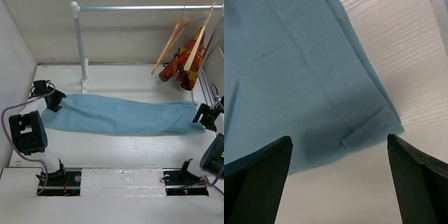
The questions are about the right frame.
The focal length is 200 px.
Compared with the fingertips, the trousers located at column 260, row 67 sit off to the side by 9 cm left.
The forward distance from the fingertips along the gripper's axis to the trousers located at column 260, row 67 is 9 cm.
